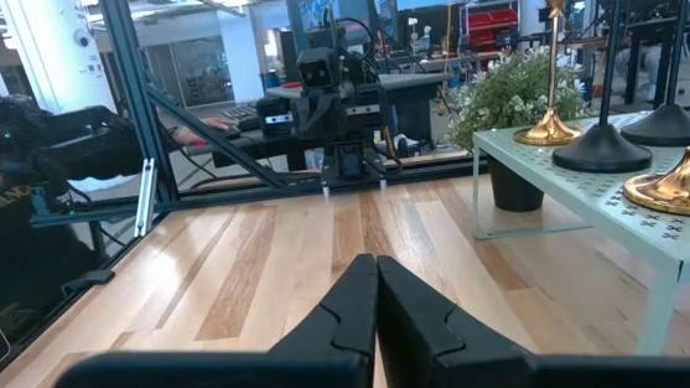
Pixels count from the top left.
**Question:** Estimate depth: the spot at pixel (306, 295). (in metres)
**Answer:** Roughly 0.443 metres from the viewpoint.

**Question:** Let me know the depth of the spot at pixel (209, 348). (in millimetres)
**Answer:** Estimated at 374 millimetres.

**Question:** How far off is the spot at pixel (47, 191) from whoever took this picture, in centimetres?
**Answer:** Roughly 76.7 centimetres from the viewpoint.

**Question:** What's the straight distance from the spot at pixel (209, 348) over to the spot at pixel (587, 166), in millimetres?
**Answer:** Roughly 361 millimetres in a straight line.

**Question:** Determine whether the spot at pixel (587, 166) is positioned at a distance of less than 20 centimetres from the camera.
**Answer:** Nope

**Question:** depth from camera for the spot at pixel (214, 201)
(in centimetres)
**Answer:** Roughly 77.3 centimetres.

